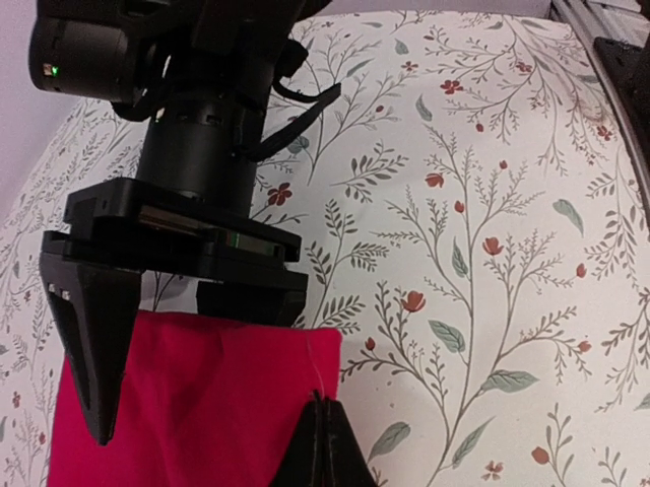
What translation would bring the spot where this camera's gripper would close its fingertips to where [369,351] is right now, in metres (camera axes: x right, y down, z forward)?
(0.024, 0.007, 0.079)

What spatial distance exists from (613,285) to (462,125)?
149 millimetres

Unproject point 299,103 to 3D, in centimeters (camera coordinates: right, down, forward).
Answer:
(-1.9, -11.4, 27.8)

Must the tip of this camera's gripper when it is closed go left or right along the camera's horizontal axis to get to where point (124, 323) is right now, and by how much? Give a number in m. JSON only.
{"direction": "left", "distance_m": 0.063}

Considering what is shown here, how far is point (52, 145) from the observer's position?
404 mm

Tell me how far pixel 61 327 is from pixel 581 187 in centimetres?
29.3

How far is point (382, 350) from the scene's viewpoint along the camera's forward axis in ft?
0.56

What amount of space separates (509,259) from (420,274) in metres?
0.05

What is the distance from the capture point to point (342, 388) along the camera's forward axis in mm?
167

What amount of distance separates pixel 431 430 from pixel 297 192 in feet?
0.55

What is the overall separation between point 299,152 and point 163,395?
0.19 metres

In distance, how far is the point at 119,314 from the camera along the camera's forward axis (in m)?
0.09

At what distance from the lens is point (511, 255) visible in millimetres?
176

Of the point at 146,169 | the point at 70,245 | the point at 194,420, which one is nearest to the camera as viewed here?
the point at 70,245

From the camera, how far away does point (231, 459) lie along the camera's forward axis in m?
0.15

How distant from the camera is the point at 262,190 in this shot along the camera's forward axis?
0.24 m

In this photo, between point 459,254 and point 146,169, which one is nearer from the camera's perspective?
point 146,169

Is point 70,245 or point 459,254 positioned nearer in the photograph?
point 70,245

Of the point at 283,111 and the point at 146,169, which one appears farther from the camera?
the point at 283,111

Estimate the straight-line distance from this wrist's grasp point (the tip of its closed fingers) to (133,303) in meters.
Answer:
0.07

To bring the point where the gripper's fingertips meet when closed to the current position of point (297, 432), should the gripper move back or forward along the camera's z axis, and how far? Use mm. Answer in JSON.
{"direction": "back", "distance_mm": 20}

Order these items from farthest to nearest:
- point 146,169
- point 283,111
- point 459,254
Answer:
point 283,111 → point 459,254 → point 146,169

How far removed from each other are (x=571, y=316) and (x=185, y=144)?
8.10 inches

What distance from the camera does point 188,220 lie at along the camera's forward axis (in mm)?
115

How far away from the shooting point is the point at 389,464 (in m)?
0.14

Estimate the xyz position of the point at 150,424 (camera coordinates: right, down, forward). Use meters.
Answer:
(-0.103, 0.112, 0.170)

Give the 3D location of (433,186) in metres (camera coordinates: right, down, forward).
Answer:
(0.070, -0.033, 0.210)
